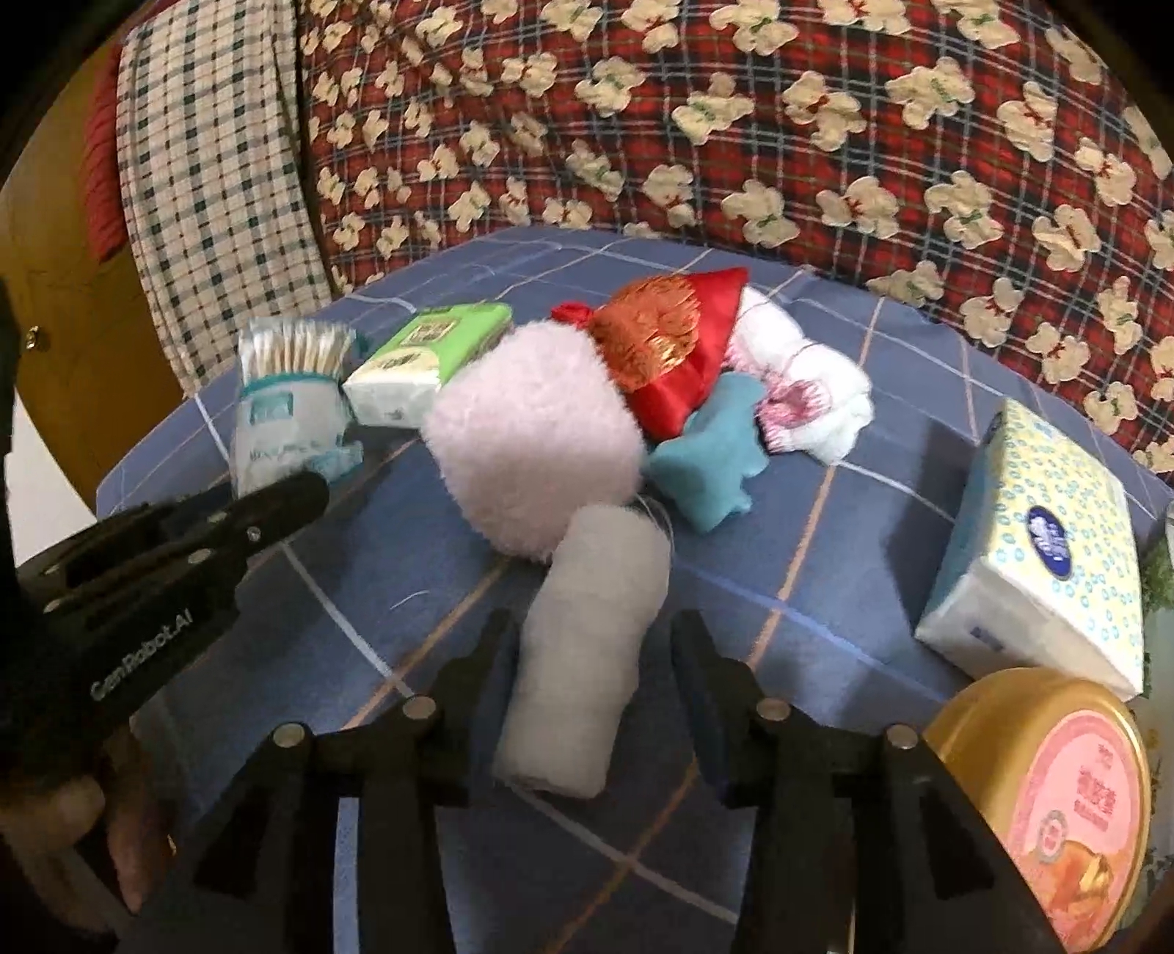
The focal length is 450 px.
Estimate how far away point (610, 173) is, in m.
0.396
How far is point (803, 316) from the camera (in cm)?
29.4
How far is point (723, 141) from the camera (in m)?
0.302
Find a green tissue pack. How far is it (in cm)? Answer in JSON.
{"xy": [434, 353], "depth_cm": 15.6}
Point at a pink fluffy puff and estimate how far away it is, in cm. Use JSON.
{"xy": [529, 448], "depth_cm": 13.4}
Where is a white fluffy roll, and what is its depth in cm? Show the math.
Location: (588, 632)
Edge pixels: (522, 625), (638, 662)
Span in pixels = sqrt((638 - 522)**2 + (662 - 625)**2) = 122 px
Real span ~ 3.1 cm
Distance = focal length * real span / span in pixels = 450 * 3.1 / 122 = 11.4 cm
